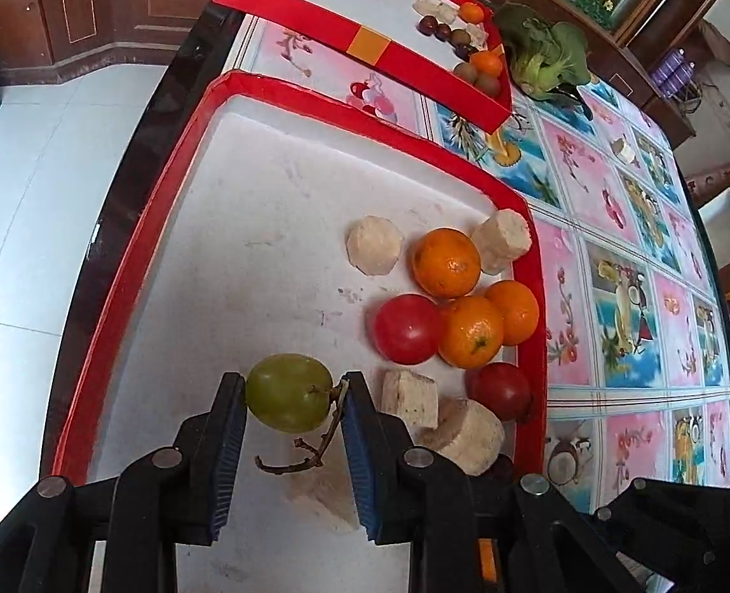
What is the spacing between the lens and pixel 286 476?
0.146 m

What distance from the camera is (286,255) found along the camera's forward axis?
17.9 cm

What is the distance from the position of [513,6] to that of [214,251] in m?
0.388

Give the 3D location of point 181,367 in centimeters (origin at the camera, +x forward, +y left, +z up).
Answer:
(14.2, 7.2, -2.9)

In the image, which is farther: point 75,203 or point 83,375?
point 75,203

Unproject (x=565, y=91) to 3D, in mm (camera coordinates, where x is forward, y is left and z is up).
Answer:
(374, -250, 232)

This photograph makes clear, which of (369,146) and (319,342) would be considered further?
(369,146)

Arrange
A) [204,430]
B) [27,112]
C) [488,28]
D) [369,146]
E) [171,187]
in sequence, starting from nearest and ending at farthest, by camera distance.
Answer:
[204,430]
[171,187]
[369,146]
[488,28]
[27,112]

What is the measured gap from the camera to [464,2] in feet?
1.262

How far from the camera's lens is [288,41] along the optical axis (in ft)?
0.804

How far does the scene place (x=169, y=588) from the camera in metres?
0.045

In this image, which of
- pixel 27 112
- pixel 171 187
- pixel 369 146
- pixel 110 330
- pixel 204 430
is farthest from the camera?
pixel 27 112

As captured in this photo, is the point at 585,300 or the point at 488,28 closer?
the point at 585,300

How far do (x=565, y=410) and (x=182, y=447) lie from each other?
9.53 inches

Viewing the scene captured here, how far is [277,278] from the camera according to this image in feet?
0.571

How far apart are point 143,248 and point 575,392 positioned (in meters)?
0.274

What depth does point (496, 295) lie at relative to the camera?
202 mm

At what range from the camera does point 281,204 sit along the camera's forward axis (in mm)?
187

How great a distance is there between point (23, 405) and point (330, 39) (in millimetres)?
964

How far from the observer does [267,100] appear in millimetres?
188

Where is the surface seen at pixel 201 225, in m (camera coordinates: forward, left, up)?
(0.166, 0.074, 0.033)

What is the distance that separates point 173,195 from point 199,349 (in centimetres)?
6.7

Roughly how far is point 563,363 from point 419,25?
32.7cm
